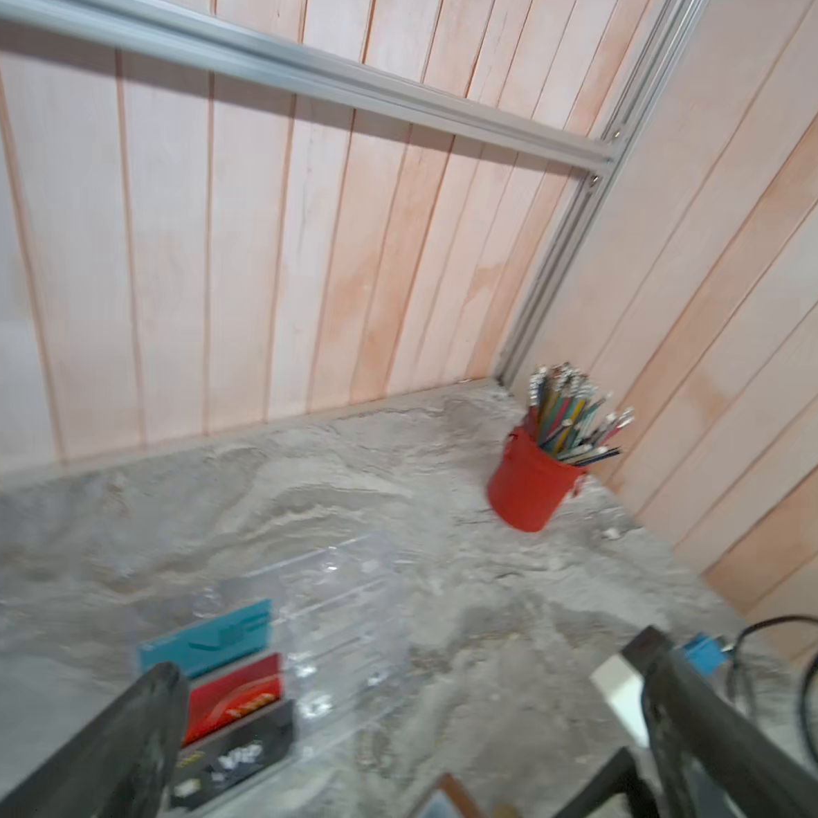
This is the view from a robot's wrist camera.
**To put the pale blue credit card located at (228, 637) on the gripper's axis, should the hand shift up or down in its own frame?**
Down

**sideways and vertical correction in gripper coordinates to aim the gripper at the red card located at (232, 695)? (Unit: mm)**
Left: 121 mm; down: 218 mm

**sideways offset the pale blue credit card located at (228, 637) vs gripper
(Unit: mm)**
Left: 125 mm

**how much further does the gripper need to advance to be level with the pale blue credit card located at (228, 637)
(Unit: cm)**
16.7 cm

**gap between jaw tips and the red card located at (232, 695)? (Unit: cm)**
29.0 cm

